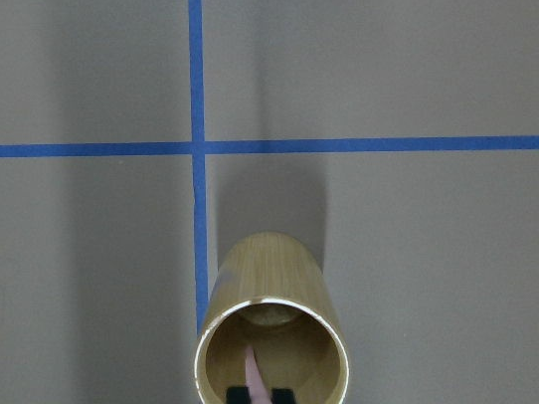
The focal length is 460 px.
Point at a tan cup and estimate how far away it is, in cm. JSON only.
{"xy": [264, 270], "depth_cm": 26.6}
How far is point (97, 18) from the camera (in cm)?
35.0
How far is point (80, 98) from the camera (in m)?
0.359
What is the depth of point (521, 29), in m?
0.325
